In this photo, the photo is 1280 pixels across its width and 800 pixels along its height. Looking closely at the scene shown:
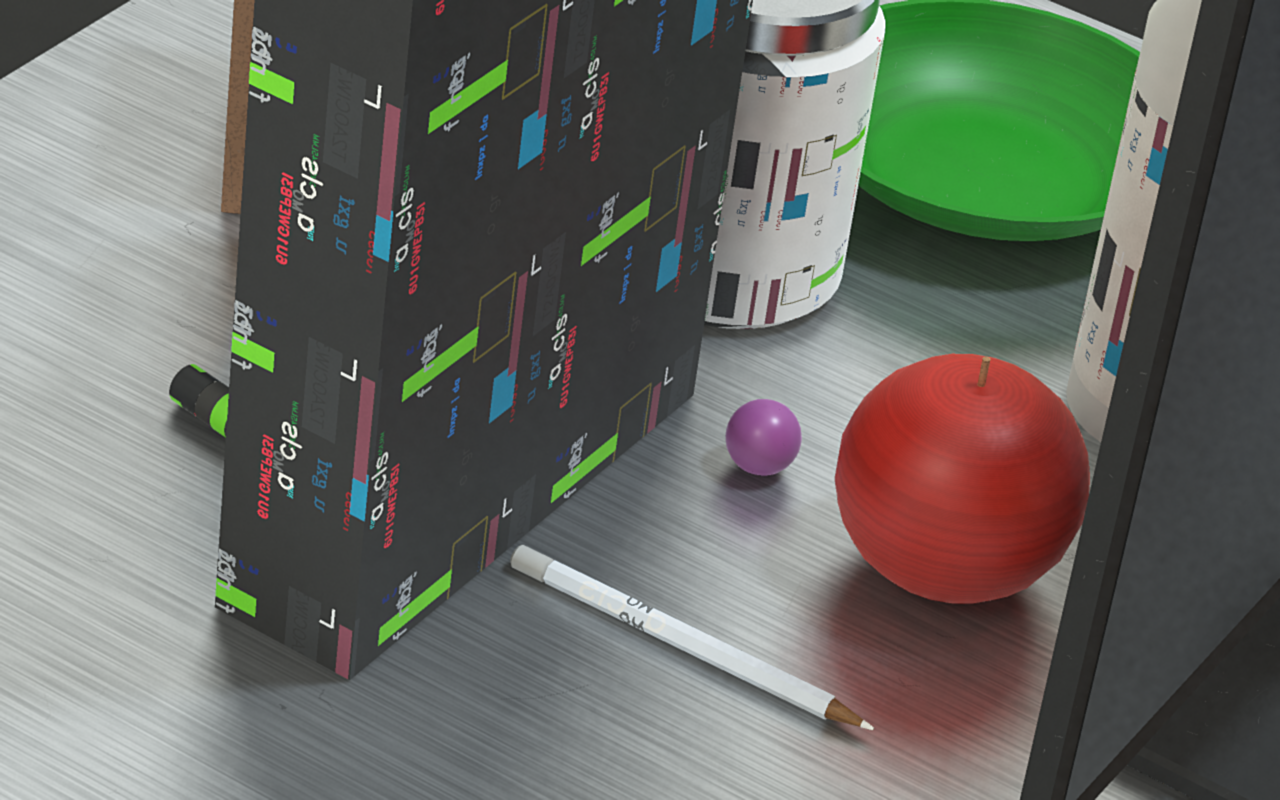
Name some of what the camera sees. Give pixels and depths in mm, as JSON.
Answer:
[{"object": "pencil", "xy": [683, 636], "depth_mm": 1273}]

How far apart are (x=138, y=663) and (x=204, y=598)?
0.124ft

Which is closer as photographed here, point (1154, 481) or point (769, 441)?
point (1154, 481)

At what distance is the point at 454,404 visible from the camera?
4.033ft

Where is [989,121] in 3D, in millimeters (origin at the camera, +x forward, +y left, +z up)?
(1543, -133, 106)

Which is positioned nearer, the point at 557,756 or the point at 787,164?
the point at 557,756

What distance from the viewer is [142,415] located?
52.89 inches

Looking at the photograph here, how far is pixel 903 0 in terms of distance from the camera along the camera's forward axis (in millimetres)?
1616

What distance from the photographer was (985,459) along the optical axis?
1264mm

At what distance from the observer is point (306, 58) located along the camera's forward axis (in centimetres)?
113.5

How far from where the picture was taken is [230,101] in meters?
1.414

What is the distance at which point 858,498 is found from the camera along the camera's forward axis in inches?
50.50

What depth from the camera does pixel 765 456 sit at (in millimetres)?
1340

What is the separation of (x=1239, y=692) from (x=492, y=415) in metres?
0.251

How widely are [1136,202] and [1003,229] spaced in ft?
0.362

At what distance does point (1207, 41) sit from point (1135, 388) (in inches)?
3.66

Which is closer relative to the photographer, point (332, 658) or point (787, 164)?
point (332, 658)

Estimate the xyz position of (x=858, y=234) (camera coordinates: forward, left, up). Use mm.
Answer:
(1478, -80, 60)
